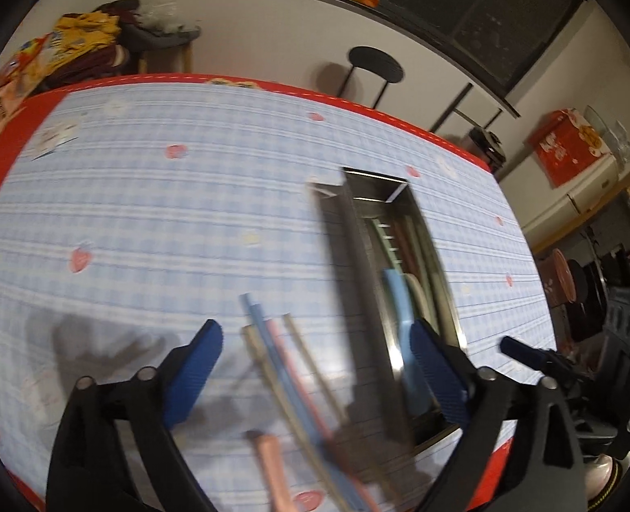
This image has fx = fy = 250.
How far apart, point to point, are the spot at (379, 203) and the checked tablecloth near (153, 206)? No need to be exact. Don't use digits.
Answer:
Twenty-six centimetres.
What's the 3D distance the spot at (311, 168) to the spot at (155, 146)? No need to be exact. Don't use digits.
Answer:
Twenty centimetres.
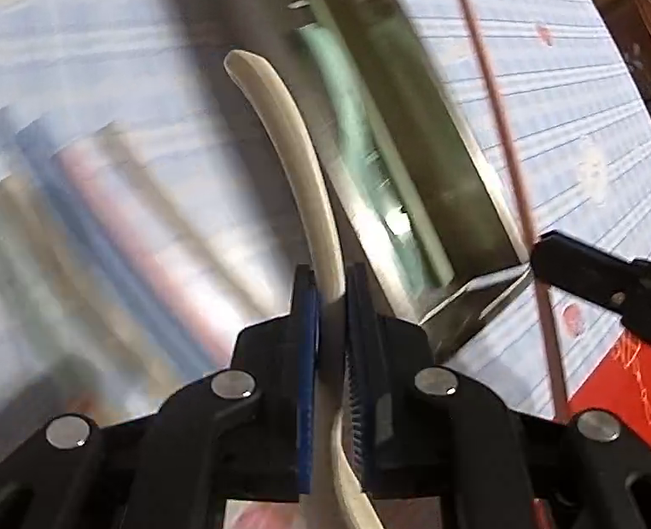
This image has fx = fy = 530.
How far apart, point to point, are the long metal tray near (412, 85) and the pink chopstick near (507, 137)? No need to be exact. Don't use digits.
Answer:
Twelve centimetres.
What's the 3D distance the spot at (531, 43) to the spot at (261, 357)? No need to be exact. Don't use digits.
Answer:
Forty-three centimetres.
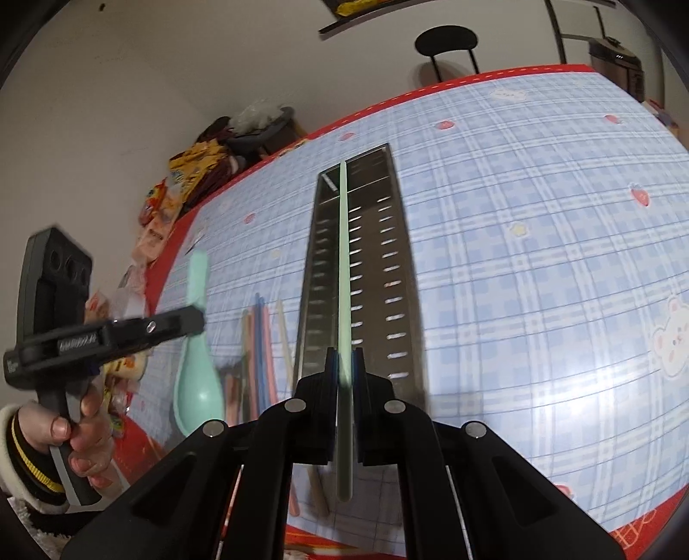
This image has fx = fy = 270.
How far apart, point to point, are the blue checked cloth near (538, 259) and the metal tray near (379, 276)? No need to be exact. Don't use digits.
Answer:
Fourteen centimetres.
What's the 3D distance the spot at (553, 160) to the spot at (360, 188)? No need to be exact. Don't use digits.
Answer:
Twenty-four centimetres.
